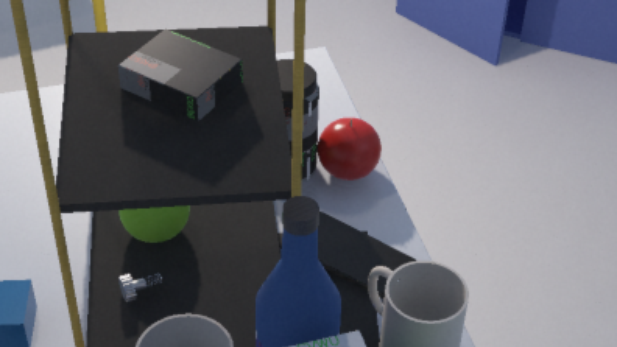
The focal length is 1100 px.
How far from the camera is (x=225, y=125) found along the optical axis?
3.467ft

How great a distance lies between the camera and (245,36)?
1.166m

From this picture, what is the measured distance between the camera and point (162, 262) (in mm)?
1245

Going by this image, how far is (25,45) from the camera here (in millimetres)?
852

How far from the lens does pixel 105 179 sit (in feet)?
3.269

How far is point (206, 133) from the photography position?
104.8 centimetres

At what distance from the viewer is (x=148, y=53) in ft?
3.577
